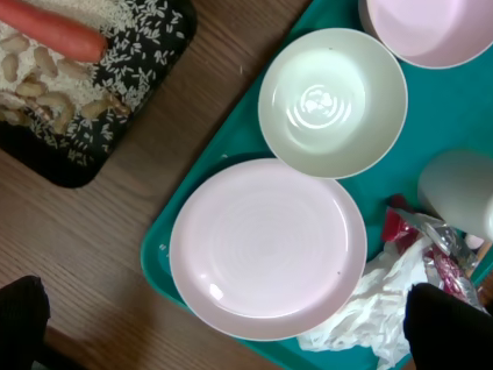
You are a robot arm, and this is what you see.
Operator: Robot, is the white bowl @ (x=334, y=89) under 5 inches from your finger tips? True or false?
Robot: false
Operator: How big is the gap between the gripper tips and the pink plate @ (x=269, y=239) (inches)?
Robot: 11.0 inches
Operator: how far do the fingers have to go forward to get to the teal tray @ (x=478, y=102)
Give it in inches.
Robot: 10.5 inches
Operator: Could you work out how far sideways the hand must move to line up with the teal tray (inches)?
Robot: 9.2 inches right
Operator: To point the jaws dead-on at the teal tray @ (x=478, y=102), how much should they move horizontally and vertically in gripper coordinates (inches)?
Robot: 9.2 inches right and 1.2 inches down
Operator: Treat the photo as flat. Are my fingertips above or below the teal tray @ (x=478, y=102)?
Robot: below
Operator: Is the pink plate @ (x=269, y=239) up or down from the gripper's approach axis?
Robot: down
